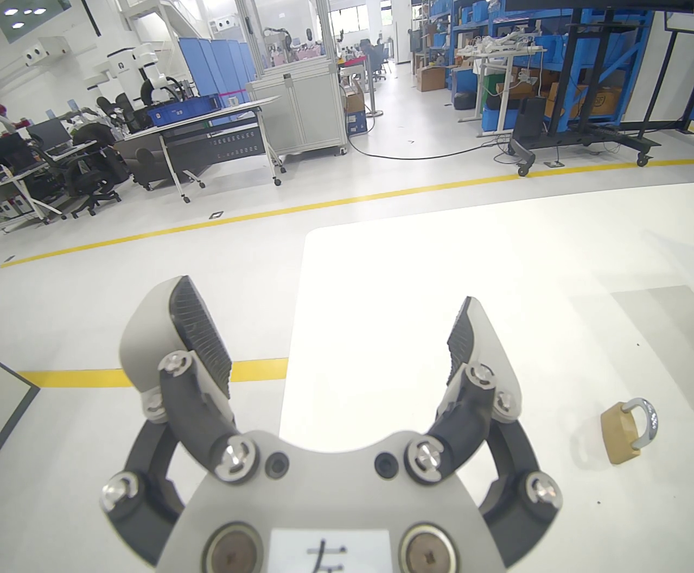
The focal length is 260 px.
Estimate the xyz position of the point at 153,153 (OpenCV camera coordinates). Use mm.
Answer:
(-2461, -1683, 3087)

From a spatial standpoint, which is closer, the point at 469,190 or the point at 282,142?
the point at 469,190

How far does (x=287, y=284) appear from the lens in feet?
5.193

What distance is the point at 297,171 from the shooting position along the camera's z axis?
288.8 cm

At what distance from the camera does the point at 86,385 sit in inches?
49.11

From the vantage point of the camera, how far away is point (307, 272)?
436mm

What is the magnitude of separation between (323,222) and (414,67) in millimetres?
6549

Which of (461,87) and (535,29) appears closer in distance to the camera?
(535,29)

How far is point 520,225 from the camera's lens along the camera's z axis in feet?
1.438

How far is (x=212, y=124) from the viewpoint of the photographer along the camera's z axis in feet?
8.900

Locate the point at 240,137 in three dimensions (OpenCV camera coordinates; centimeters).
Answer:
(-115.1, -161.0, 271.6)

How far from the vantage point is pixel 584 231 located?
408mm

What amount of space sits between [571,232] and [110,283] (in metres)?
2.691

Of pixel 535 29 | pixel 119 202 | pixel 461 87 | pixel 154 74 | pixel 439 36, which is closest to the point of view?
pixel 535 29

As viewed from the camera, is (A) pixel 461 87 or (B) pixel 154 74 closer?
(B) pixel 154 74

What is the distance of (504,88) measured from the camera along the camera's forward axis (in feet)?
8.639

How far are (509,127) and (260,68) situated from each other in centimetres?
284.5

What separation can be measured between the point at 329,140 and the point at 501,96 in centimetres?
197.6

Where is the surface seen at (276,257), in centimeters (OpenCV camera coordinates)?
(-49.0, -20.0, 179.1)

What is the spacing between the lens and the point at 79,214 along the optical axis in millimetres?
3322

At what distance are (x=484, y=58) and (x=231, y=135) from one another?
2706 millimetres

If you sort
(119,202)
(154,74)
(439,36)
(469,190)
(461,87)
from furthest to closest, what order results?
(439,36), (461,87), (119,202), (154,74), (469,190)

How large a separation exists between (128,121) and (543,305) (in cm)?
458.3
